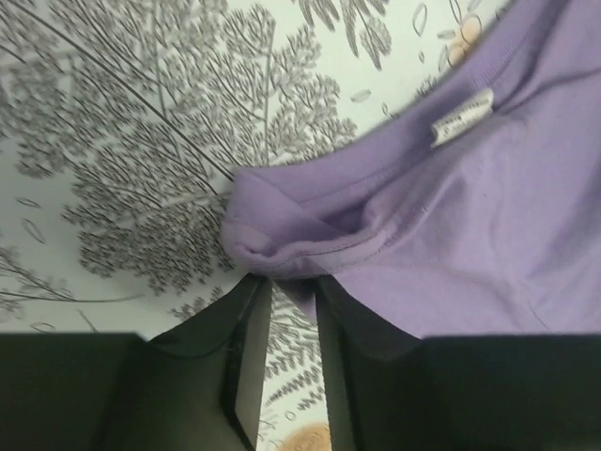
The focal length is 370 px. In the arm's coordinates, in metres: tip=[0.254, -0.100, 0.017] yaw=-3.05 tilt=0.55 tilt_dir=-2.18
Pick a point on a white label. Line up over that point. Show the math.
White label: pixel (476, 107)
Where the gripper would land: (289, 273)
Gap right in the image: about 0.069 m
Gap up in the image: about 0.063 m
Image right, in the arm's axes = (cos(yaw), sin(yaw)) = (cos(-3.05), sin(-3.05)) = (-0.996, -0.091)
Image up, in the arm's axes = (-sin(yaw), cos(yaw)) = (0.091, -0.996)
Move = gap right * image right + gap up * image up = 0.069 * (-0.996, -0.091) + 0.063 * (0.091, -0.996) = (-0.063, -0.069) m
Target = tip + move = (0.254, -0.100) + (-0.063, -0.069) = (0.191, -0.169) m
Distance to move = sqrt((-0.063)^2 + (-0.069)^2) = 0.093 m
Lined up before the move (within 0.02 m)? 0.093 >= 0.02, so no
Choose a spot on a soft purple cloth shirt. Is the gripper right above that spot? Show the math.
Soft purple cloth shirt: pixel (470, 235)
Where the gripper would land: (289, 273)
Gap right in the image: about 0.076 m
Gap up in the image: about 0.011 m
Image right, in the arm's axes = (cos(yaw), sin(yaw)) = (cos(-3.05), sin(-3.05)) = (-0.996, -0.091)
Image up, in the arm's axes = (-sin(yaw), cos(yaw)) = (0.091, -0.996)
Move = gap right * image right + gap up * image up = 0.076 * (-0.996, -0.091) + 0.011 * (0.091, -0.996) = (-0.075, -0.018) m
Target = tip + move = (0.254, -0.100) + (-0.075, -0.018) = (0.179, -0.118) m
Distance to move = sqrt((-0.075)^2 + (-0.018)^2) = 0.077 m
Lined up (within 0.02 m)? 0.077 >= 0.02, so no
